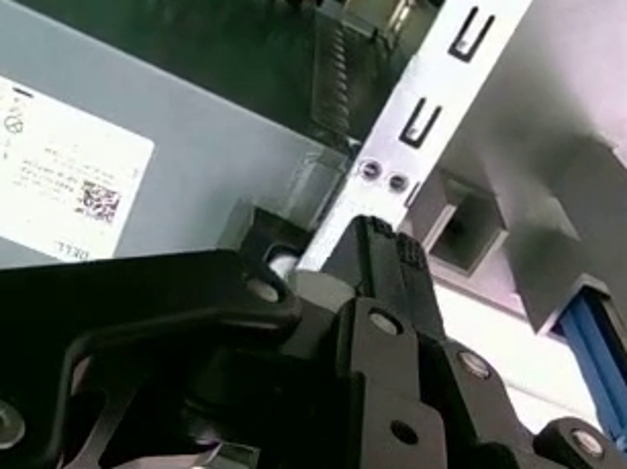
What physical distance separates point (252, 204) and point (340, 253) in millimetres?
57

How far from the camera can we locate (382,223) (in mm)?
164

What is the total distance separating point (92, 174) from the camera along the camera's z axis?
0.683 ft

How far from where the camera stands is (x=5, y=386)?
3.04 inches

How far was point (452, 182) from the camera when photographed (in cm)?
36.4

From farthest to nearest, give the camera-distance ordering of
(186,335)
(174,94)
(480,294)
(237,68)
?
(480,294), (237,68), (174,94), (186,335)

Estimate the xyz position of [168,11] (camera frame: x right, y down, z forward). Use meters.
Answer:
(-0.042, -0.064, 0.242)

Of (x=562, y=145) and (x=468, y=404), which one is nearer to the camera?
(x=468, y=404)

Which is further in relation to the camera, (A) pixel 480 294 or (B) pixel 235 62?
(A) pixel 480 294

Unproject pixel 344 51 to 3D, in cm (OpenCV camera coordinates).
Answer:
(1.1, -6.4, 29.2)

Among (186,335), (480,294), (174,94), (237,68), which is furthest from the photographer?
(480,294)

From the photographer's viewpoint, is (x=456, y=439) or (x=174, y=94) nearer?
(x=456, y=439)

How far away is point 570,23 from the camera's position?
34.1 cm

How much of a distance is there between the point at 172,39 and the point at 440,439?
0.509 feet

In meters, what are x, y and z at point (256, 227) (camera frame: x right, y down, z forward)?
(-0.014, -0.001, 0.204)

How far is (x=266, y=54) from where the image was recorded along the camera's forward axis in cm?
24.9

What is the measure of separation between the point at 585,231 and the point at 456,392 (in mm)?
237

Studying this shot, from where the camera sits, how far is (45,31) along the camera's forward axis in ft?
0.632

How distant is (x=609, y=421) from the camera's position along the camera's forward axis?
297 millimetres

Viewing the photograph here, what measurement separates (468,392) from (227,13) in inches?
7.47

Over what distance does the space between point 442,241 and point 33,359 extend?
0.955 ft

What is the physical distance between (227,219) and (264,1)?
130mm

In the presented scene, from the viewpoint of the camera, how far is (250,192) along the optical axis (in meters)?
0.209
